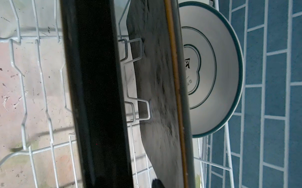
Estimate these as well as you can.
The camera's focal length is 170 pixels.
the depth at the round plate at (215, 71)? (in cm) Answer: 23.1 cm
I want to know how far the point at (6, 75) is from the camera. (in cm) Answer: 20.6 cm
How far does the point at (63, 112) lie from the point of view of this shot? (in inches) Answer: 9.9 in
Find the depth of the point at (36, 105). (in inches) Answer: 9.0 in
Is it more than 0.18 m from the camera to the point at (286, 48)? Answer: yes
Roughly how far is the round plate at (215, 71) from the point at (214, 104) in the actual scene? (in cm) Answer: 4.0 cm
